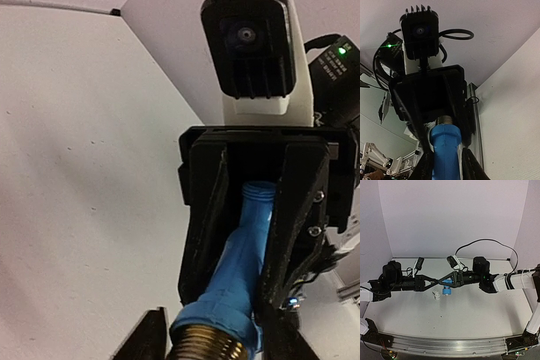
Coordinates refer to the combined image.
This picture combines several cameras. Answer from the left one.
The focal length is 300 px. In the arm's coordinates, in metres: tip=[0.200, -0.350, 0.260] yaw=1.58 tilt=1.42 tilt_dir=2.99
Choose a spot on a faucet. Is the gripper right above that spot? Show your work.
Faucet: pixel (244, 253)
Where the gripper would land: (219, 320)
Gap right in the image ≈ 0.002 m
Gap up in the image ≈ 0.024 m
Image right, in the arm's axes = (cos(yaw), sin(yaw)) = (cos(1.58), sin(1.58)) = (-0.009, 1.000)
Image up, in the arm's axes = (-sin(yaw), cos(yaw)) = (-1.000, -0.009)
Move = gap right * image right + gap up * image up = 0.002 * (-0.009, 1.000) + 0.024 * (-1.000, -0.009) = (-0.024, 0.002) m
New position = tip + move = (0.200, -0.350) + (-0.024, 0.002) = (0.176, -0.348) m
Distance to move = sqrt((-0.024)^2 + 0.002^2) = 0.024 m
Lined up (within 0.02 m)? 0.024 >= 0.02, so no
